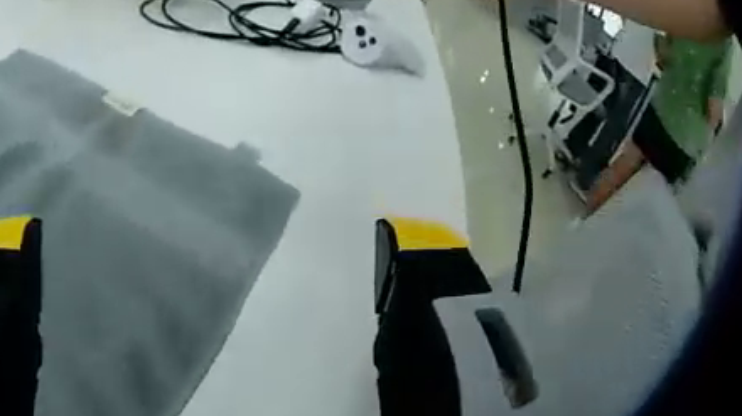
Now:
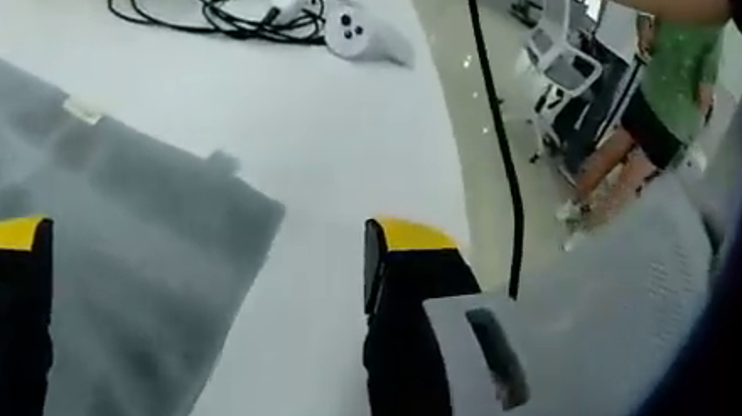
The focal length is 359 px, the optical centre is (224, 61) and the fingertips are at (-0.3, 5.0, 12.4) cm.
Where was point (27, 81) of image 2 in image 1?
[68, 77]
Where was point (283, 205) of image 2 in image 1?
[298, 190]
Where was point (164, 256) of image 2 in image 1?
[192, 231]
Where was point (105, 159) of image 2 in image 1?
[141, 146]
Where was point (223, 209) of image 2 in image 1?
[245, 193]
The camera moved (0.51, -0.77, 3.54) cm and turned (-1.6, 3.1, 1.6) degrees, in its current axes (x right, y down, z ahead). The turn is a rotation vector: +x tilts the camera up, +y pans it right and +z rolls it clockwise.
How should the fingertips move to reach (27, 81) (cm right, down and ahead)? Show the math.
Same point in image 1: (68, 77)
Lens distortion: too large to triangulate
Depth by eye ≈ 30.4 cm
Right of the camera ≈ -18.7 cm
Down from the camera ≈ 1.9 cm
From the fingertips = (right, down, depth) - fingertips = (-18.7, 1.9, 30.4) - (-0.3, 5.0, 12.4) = (-18.4, -3.1, 18.0) cm
Between the fingers? no
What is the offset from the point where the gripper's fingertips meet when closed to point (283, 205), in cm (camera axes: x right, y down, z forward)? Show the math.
Same point in image 1: (298, 190)
Lens distortion: small
Without the rotation = (298, 190) rotated by (1.6, -3.1, -1.6) degrees = (281, 176)
Shift in y = 176 - 205 = -29 px
Pixels from centre = 176 - 61 = 115 px
Depth = (focal length × move down - pixels from centre × move ahead) / shift = (359 × (-0.77) - 115 × 3.54) / (-29) = (-276.43 - 407.1) / (-29) = -683.53 / (-29) = 23.6 cm
Right of the camera ≈ 4.1 cm
Down from the camera ≈ 10.1 cm
From the fingertips = (right, down, depth) - fingertips = (4.1, 10.1, 23.6) - (-0.3, 5.0, 12.4) = (4.4, 5.1, 11.2) cm
Between the fingers? no
